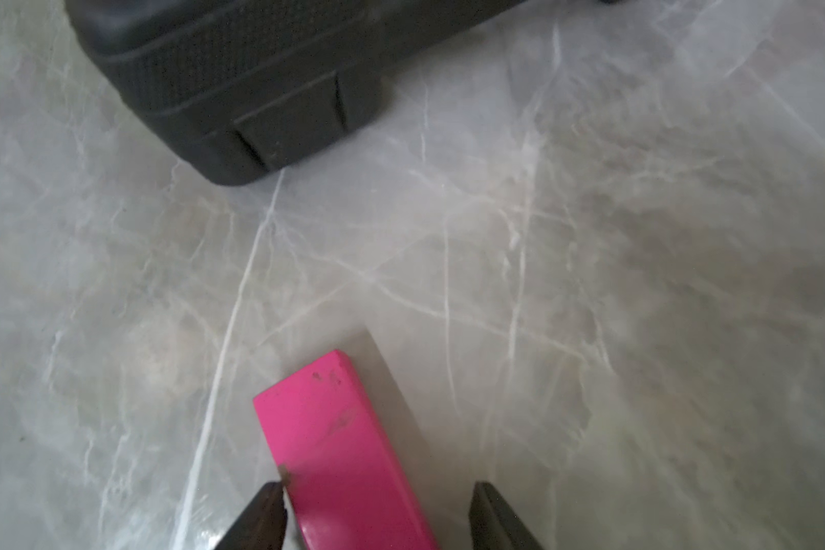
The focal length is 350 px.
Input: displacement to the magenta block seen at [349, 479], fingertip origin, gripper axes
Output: Left by 1 centimeter, up by 1 centimeter, back by 0 centimeters.
